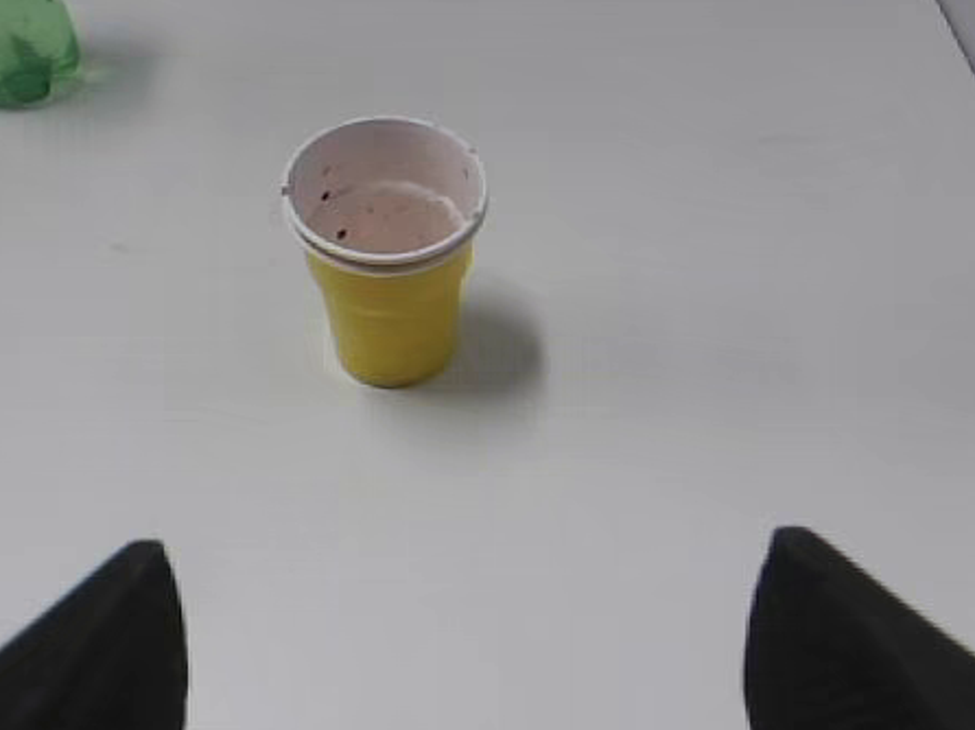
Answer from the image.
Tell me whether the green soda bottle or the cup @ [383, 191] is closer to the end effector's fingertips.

cup

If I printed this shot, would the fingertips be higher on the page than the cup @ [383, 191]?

no

